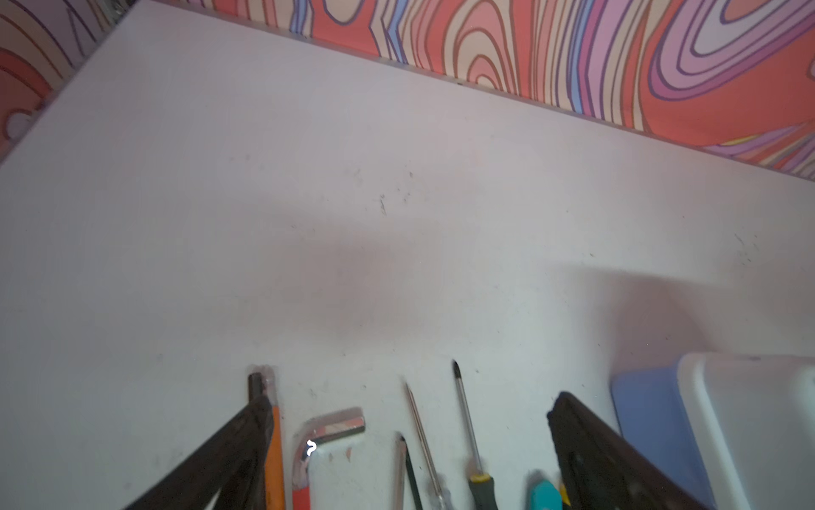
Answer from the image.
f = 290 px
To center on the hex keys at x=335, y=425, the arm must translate left.
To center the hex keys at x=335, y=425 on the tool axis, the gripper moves 0.053 meters left and 0.113 meters down.
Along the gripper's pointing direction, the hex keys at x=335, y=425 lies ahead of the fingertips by 0.072 meters.
